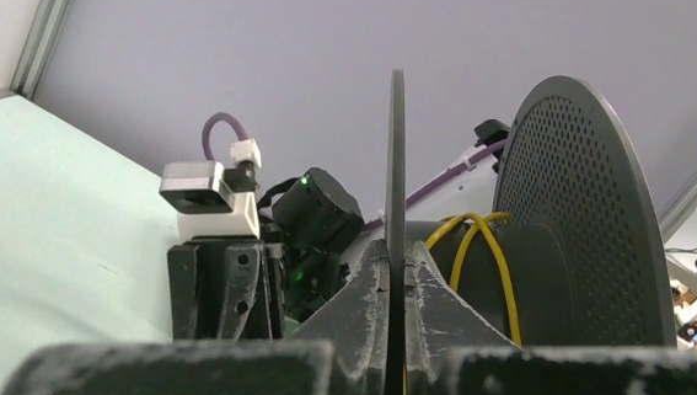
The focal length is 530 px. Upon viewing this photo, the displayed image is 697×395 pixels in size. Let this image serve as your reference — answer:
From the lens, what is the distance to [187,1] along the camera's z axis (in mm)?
853

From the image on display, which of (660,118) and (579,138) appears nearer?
(579,138)

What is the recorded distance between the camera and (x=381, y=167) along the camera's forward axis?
0.900 metres

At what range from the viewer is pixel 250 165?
0.399 m

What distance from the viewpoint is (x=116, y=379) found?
3.5 centimetres

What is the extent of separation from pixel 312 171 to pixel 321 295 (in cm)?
11.1

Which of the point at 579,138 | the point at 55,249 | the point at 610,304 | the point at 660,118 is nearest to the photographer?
the point at 610,304

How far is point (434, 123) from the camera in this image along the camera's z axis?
2.817ft

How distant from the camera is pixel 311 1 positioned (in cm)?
82.4

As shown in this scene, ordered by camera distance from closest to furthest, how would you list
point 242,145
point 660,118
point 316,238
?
point 242,145 → point 316,238 → point 660,118

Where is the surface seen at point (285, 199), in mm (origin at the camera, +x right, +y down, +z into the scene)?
(-52, 2, 461)

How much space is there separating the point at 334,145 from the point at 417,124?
144 mm

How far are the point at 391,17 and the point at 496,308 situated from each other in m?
0.693

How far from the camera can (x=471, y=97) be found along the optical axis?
835 mm

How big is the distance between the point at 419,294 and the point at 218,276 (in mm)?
311

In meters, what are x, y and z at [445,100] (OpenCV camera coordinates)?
(0.159, -0.158, 0.843)

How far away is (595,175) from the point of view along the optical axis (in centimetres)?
14.9

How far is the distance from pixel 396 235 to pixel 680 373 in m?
0.095

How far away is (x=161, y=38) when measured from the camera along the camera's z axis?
881mm

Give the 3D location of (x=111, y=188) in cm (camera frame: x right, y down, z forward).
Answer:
(-34.0, -1.3, 80.6)

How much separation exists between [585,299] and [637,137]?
784mm

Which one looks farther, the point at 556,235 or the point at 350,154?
the point at 350,154

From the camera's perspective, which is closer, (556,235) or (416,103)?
(556,235)
